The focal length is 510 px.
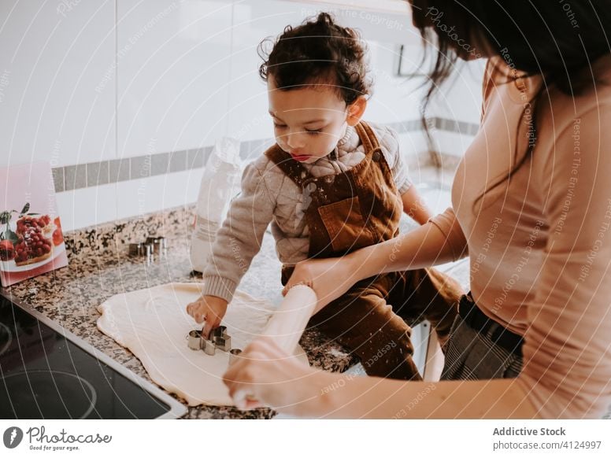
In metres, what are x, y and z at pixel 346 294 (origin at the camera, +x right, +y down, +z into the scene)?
(0.04, 0.07, 0.54)

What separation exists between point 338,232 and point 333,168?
0.07 metres

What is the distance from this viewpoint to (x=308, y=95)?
0.44 m

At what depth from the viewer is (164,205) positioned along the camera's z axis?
647 mm

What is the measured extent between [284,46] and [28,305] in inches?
15.5

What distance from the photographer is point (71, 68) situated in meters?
0.54

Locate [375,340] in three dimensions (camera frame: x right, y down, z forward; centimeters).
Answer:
(7, 12, 53)

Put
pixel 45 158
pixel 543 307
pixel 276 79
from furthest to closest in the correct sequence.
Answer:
pixel 45 158 → pixel 276 79 → pixel 543 307

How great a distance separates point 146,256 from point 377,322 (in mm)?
295

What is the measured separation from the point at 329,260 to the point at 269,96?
174 millimetres

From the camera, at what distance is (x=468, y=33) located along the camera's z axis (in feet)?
1.53

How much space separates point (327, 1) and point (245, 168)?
175mm

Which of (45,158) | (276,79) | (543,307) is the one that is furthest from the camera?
(45,158)

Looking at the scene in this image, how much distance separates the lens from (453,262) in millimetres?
561

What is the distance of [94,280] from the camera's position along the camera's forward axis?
0.59 m

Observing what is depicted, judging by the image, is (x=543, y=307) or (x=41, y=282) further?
(x=41, y=282)

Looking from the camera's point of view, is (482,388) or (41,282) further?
(41,282)

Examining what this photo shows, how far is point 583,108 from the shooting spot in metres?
0.35

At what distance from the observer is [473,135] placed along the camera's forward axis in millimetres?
506

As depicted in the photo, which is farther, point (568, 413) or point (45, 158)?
point (45, 158)

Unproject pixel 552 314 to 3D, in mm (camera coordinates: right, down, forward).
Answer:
(175, 61, 362)

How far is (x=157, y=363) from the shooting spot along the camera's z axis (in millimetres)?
493

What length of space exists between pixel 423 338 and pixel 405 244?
113 millimetres
